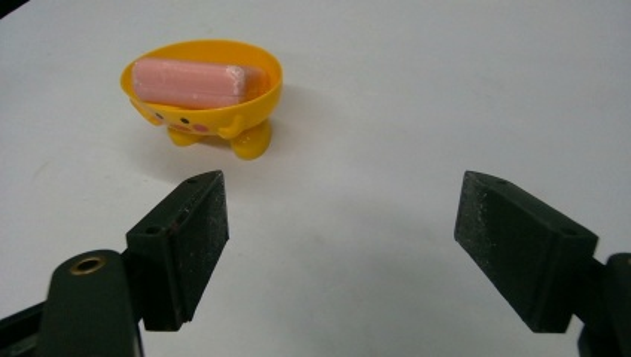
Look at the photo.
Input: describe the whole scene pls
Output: A yellow-orange footed bowl with a cartoon face stands on a plain white surface, with a pink cylindrical object lying in it. Two black gripper fingers reach in from the lower left and right, with nothing held between them. The rest of the surface is mostly empty.
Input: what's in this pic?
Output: A wrist camera view of a white surface with a small yellow-orange footed bowl holding a pink cylindrical item, framed by black gripper fingers.
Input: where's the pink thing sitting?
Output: It's lying in the yellow-orange bowl.
Input: Is the small orange plastic footed bowl at (252, 142) small enough across to fit a 6.1 centimeters opening? Answer yes or no.
Output: no
